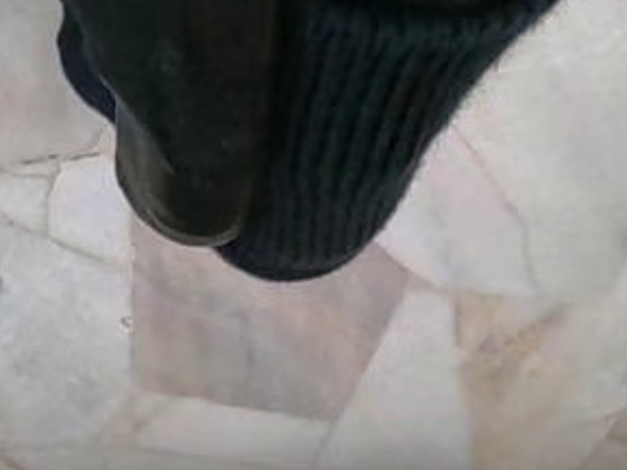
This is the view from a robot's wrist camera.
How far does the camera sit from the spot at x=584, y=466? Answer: Seen from the camera, the spot at x=584, y=466 lies at a depth of 1012 millimetres.
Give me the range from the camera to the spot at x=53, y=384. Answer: The z-distance from the camera to the spot at x=53, y=384 is 858 millimetres.
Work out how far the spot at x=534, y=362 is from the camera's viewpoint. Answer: In camera coordinates, the spot at x=534, y=362 has a depth of 930 millimetres.
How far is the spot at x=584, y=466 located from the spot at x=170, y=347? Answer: The Euclidean distance from the spot at x=584, y=466 to the spot at x=170, y=347 measures 502 millimetres.
